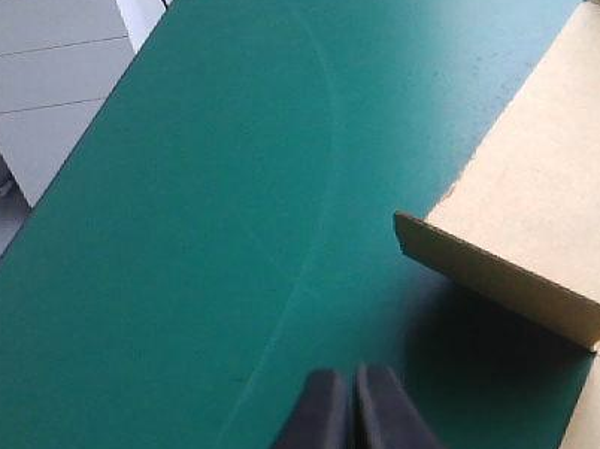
How far must the fingertips go to be at the raised lip near (505, 273) (centimeters)?
20.2 cm.
